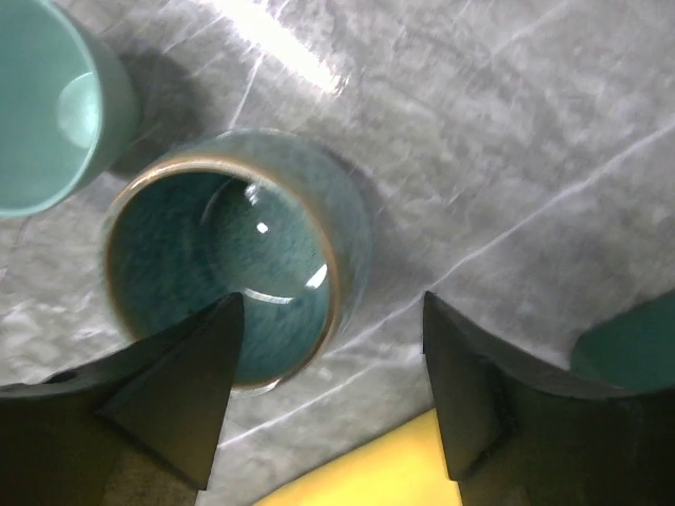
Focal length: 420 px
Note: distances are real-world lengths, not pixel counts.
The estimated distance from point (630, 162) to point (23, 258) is 14 inches.
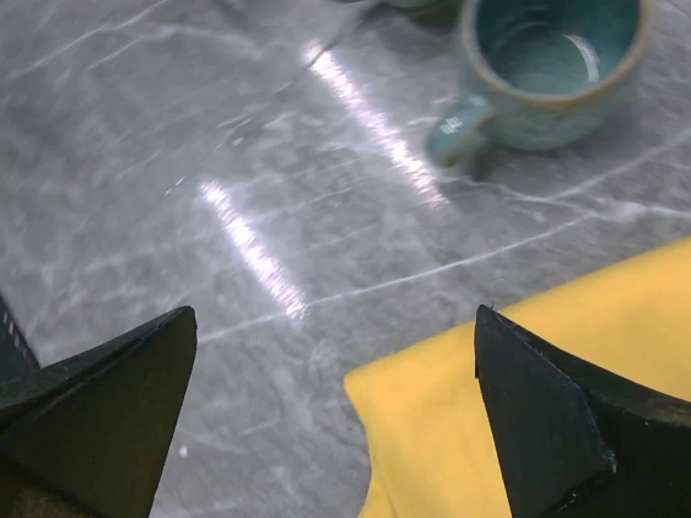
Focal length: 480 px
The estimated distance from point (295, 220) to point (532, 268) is 7 inches.
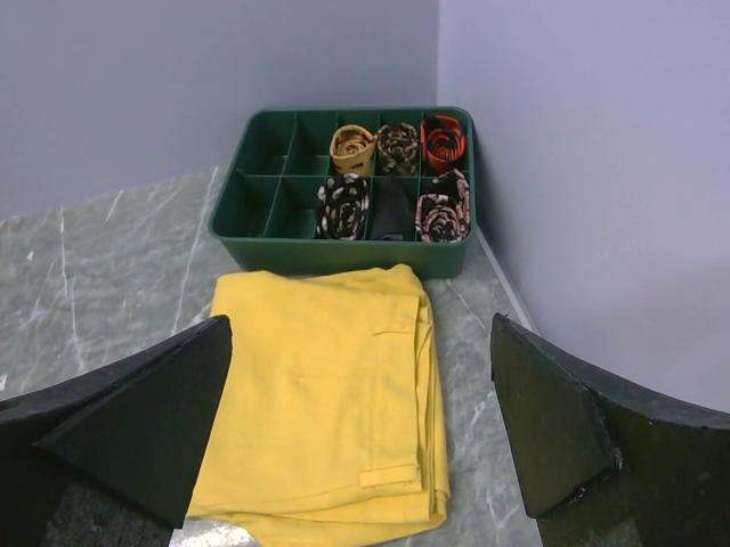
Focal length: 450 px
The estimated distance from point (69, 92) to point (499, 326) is 25 inches.
